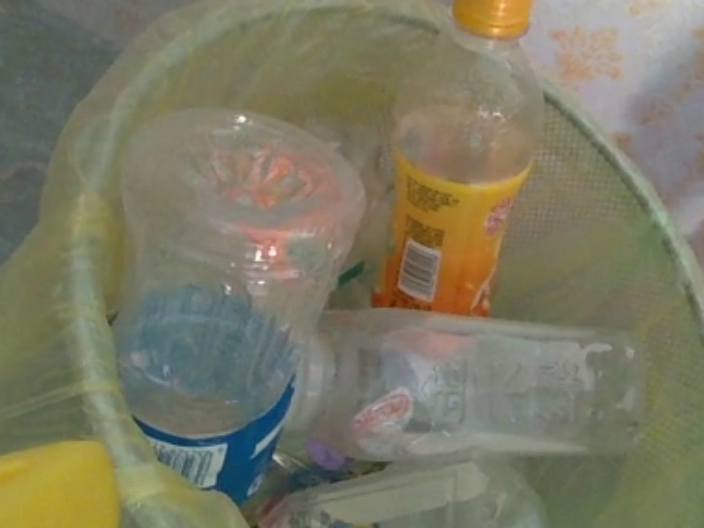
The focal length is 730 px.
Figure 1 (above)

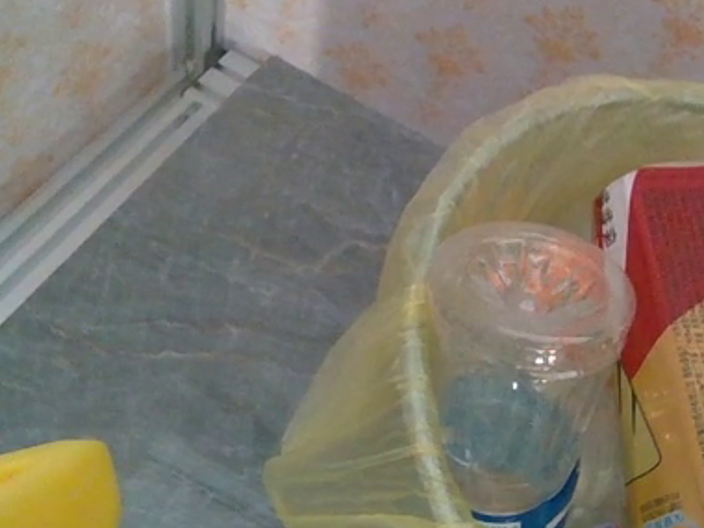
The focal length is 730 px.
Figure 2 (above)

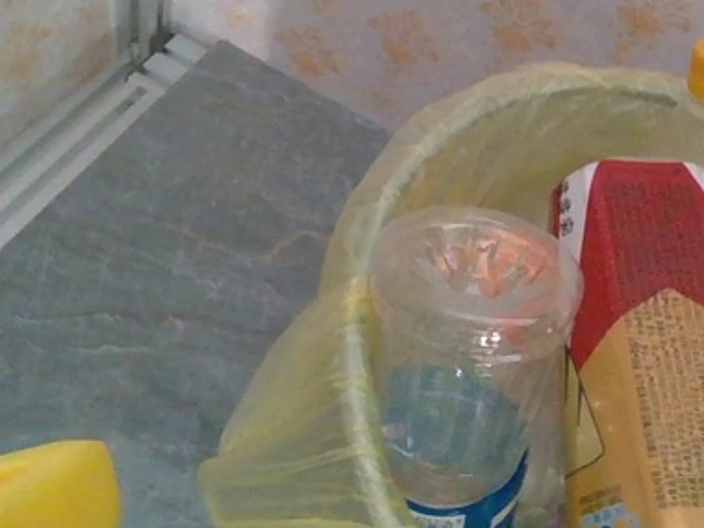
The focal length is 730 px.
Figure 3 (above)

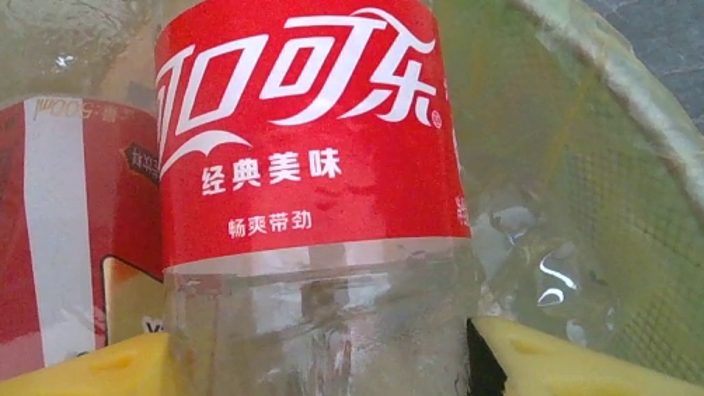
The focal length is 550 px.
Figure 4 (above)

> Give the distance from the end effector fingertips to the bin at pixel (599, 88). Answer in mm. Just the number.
94
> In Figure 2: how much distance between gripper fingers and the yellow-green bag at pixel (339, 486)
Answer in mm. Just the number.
143
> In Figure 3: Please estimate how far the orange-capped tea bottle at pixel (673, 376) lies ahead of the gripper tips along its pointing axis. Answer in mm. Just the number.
88
